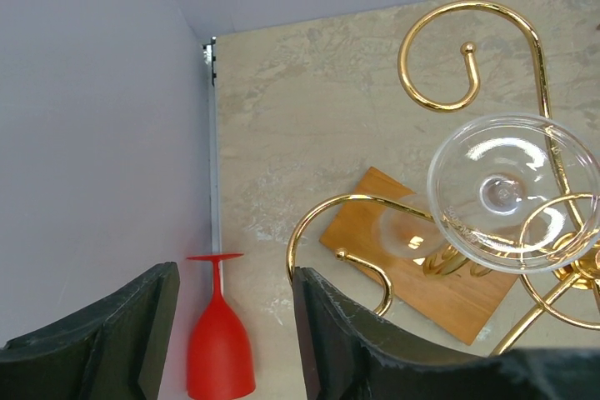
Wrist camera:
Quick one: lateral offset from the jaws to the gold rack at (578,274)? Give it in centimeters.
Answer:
Right: 14.1cm.
